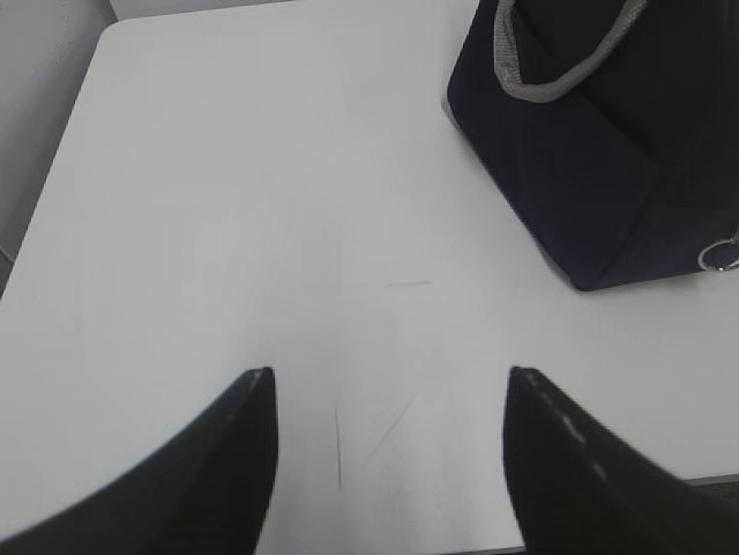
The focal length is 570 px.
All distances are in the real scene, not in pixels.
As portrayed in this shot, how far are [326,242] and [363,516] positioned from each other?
227 mm

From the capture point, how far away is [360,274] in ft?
1.559

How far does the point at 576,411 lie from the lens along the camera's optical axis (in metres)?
0.096

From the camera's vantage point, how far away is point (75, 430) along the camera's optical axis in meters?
0.412

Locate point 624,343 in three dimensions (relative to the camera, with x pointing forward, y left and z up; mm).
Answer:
(416, -185, -62)

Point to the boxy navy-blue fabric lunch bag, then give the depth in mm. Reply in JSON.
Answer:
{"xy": [589, 150], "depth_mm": 384}

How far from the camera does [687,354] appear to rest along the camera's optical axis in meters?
0.406

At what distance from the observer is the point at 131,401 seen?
422mm

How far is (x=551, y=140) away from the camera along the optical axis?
420 mm

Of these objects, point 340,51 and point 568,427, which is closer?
point 568,427

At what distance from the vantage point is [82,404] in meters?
0.424

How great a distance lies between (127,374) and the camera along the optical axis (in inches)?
17.17

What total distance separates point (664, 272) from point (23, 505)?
47.0 cm

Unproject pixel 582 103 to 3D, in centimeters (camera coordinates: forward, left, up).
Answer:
(37.8, -14.1, 10.3)

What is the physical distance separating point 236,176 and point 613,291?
35.6cm

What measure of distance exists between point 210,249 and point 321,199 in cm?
11.0
